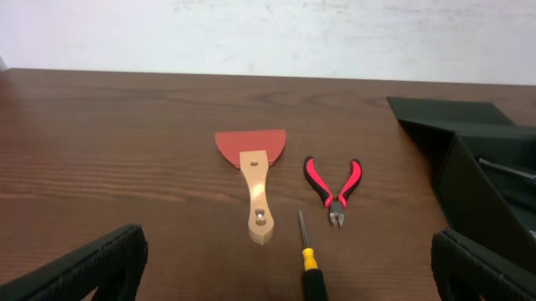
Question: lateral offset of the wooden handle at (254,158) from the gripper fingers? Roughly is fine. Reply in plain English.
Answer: Seen from the wrist camera, the wooden handle at (254,158) is offset from the fingertips by 5 cm to the left.

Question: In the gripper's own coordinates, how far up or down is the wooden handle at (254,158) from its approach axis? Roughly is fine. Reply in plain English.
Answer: The TCP, moving up or down in the end effector's frame to center on the wooden handle at (254,158), needs to go 11 cm down.

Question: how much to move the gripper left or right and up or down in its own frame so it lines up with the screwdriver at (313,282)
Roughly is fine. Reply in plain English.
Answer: The sideways and vertical offset from the gripper's axis to the screwdriver at (313,282) is 2 cm to the right and 14 cm down.

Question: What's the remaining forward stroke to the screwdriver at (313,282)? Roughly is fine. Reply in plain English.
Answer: Along where the gripper points, the separation between its tips and the screwdriver at (313,282) is 9 cm.

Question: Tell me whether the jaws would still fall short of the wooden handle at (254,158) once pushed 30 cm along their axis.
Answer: No.

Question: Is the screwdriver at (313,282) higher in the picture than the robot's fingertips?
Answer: No.

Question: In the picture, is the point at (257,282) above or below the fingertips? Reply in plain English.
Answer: The point at (257,282) appears below the fingertips in the picture.

